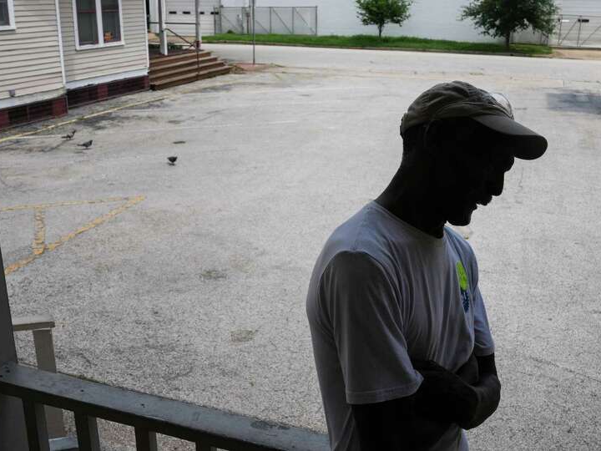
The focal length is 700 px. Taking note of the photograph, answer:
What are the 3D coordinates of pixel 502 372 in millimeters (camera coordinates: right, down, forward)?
(1617, 1184, 5735)

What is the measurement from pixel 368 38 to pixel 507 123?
41.8 m

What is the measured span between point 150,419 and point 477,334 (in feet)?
3.66

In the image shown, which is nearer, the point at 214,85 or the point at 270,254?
the point at 270,254

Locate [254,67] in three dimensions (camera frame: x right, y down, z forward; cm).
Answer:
(-187, -637, 2830)

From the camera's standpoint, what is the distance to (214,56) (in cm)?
2885

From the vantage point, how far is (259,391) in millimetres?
5432

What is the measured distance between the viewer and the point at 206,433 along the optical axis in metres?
2.30

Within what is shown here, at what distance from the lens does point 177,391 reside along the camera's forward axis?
5377 mm

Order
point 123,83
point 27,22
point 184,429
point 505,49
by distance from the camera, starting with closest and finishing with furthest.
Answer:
1. point 184,429
2. point 27,22
3. point 123,83
4. point 505,49

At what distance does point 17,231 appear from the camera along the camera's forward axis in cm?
899

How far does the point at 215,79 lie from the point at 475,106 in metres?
23.8

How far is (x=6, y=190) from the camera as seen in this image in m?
10.9

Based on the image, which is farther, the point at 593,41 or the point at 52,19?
the point at 593,41

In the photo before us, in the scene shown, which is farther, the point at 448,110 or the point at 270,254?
the point at 270,254

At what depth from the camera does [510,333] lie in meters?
6.44

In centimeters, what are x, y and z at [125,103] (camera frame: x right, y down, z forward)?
(-490, -343, 1955)

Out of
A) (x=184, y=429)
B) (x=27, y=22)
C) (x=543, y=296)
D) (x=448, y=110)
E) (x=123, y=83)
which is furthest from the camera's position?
(x=123, y=83)

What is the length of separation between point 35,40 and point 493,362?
16.6m

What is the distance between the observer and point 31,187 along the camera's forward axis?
11.1 m

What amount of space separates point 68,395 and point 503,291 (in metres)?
5.68

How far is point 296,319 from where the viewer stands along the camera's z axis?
6.70 m

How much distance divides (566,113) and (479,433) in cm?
1508
